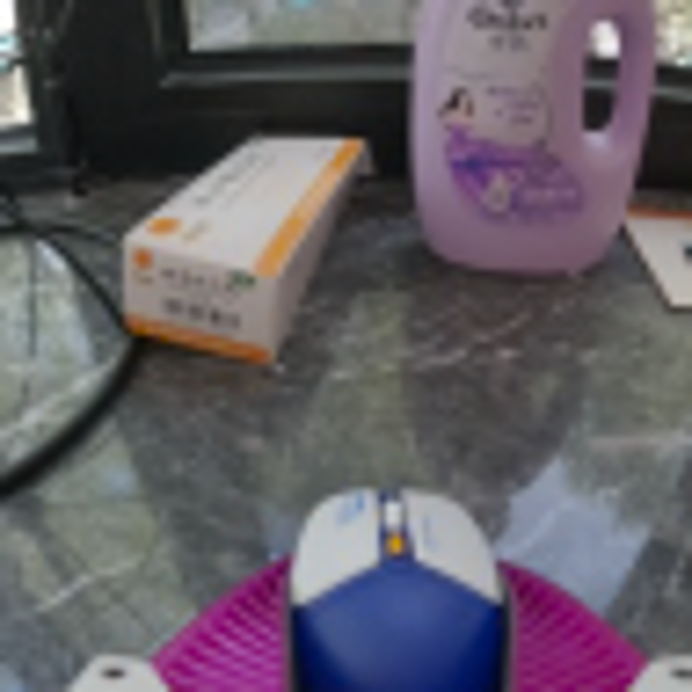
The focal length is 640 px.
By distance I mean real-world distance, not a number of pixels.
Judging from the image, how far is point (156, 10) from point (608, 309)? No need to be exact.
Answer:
33 cm
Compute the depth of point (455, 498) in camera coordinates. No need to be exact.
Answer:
23 cm
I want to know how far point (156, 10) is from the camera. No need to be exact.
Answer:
36 cm
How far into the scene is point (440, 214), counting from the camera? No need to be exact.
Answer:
33 cm
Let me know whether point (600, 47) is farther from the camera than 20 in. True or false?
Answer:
false
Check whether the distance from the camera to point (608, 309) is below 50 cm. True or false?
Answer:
true
